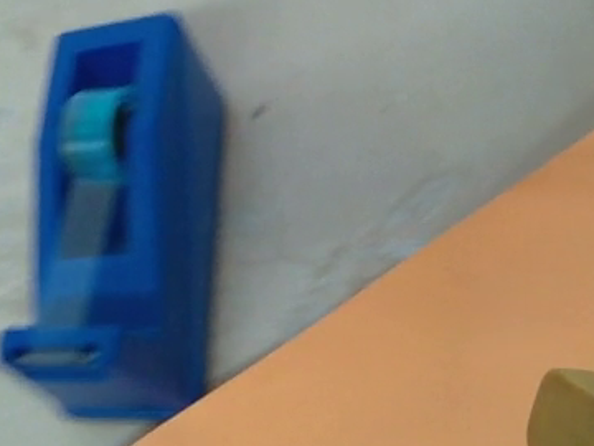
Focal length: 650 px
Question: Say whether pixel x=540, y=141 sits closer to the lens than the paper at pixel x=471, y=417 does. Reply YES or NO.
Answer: NO

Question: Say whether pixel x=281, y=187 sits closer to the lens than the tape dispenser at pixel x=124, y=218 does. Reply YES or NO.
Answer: NO

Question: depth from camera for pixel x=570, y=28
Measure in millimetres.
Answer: 291 mm

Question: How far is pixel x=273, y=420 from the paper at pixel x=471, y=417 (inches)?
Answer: 2.7 in

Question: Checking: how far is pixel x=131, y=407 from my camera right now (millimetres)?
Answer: 238 mm

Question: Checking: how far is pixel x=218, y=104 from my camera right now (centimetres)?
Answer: 28.9 cm

